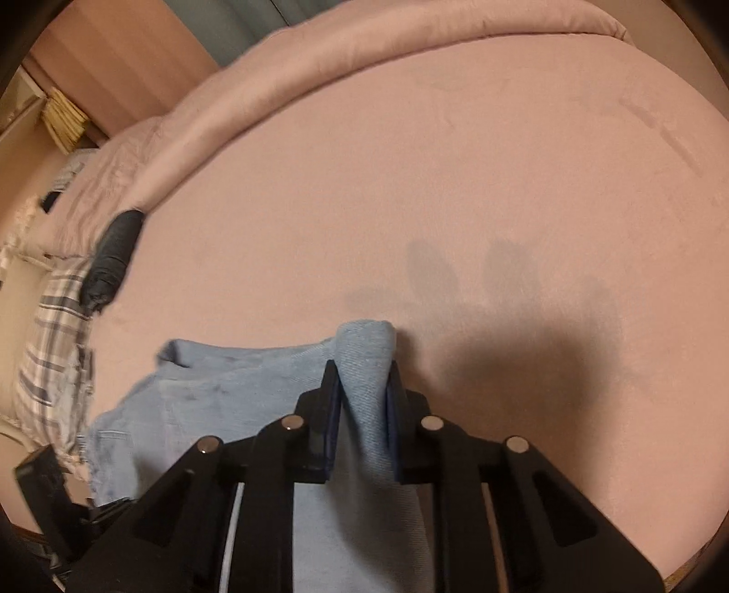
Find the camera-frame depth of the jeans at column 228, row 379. around 17 centimeters
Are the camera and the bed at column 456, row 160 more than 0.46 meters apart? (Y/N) N
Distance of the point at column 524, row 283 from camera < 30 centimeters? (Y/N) Y
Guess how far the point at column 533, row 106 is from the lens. around 18 centimeters
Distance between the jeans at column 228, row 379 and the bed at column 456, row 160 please around 23 centimeters
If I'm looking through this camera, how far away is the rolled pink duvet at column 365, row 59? around 33 centimeters
